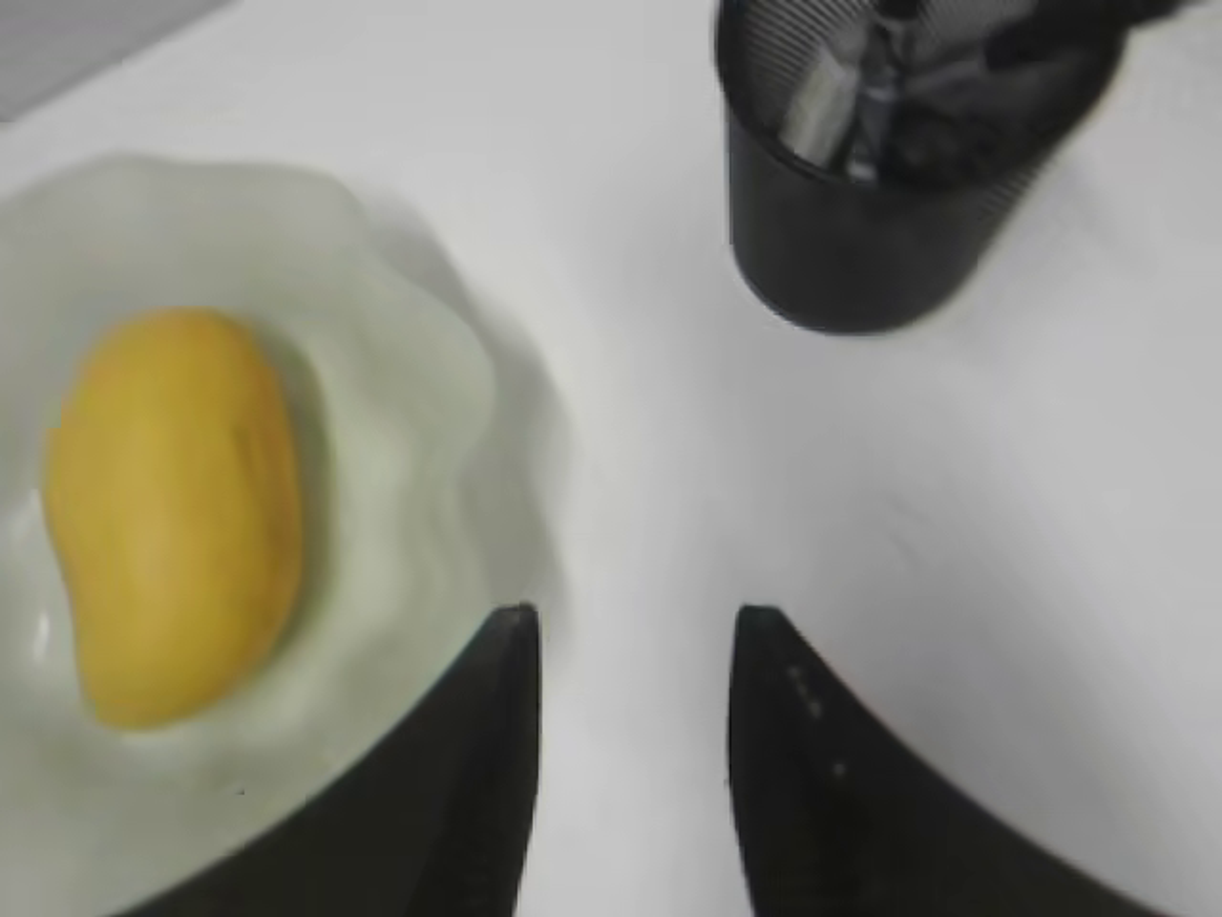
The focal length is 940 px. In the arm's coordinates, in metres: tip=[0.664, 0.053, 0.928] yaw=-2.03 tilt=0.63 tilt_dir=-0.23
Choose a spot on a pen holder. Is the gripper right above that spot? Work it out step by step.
Pen holder: at (842, 256)
Going straight down, the gripper lands at: (707, 663)
Gap right in the image ~ 0.036 m
Gap up in the image ~ 0.089 m
Image right, in the arm's axes = (cos(yaw), sin(yaw)) = (cos(-2.03), sin(-2.03)) = (-0.443, -0.896)
Image up, in the arm's axes = (-sin(yaw), cos(yaw)) = (0.896, -0.443)
Move = gap right * image right + gap up * image up = 0.036 * (-0.443, -0.896) + 0.089 * (0.896, -0.443) = (0.064, -0.072) m
Target = tip + move = (0.664, 0.053) + (0.064, -0.072) = (0.728, -0.019) m
Distance to move = sqrt(0.064**2 + (-0.072)**2) = 0.096 m
Lined up (within 0.02 m)? 0.096 >= 0.02, so no
